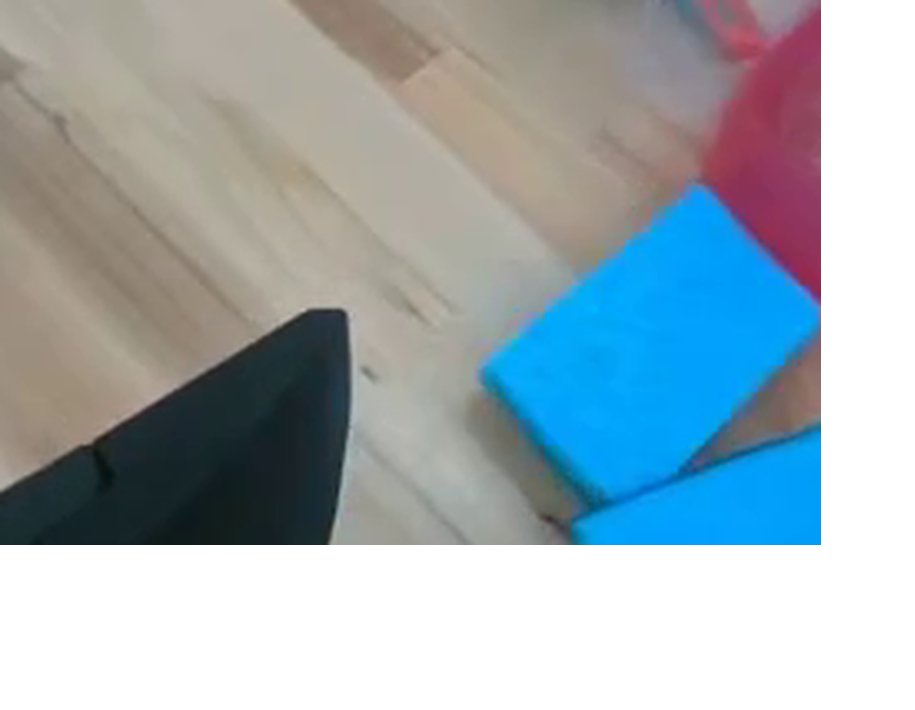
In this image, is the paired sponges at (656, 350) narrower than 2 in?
Nope
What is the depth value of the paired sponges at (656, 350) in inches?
Its depth is about 13.3 in.
